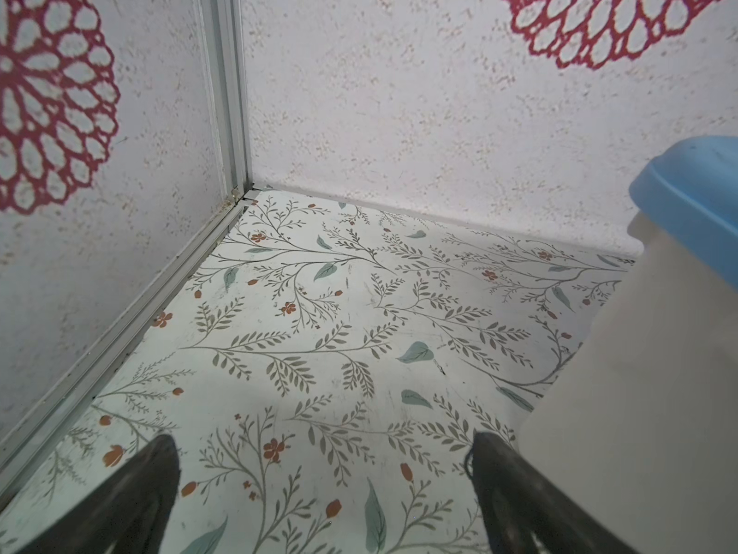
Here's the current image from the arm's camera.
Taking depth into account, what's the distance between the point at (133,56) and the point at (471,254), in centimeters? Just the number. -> 38.8
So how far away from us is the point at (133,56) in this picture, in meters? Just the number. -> 0.252
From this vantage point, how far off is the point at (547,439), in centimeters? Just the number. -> 19.3
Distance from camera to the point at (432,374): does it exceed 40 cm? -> no
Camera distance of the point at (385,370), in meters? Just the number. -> 0.250
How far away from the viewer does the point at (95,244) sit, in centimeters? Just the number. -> 24.7
